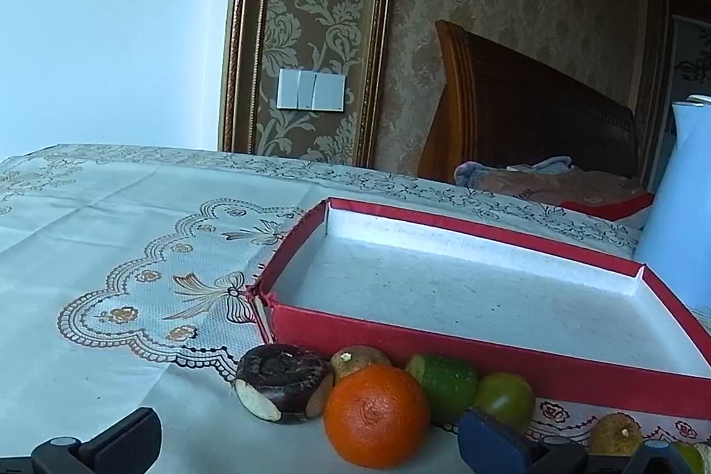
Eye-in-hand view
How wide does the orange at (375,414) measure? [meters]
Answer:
0.043 m
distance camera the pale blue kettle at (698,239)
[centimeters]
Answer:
36.7 cm
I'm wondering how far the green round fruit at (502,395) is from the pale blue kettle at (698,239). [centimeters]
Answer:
38.9 cm
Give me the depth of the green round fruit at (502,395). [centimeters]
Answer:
19.6 cm
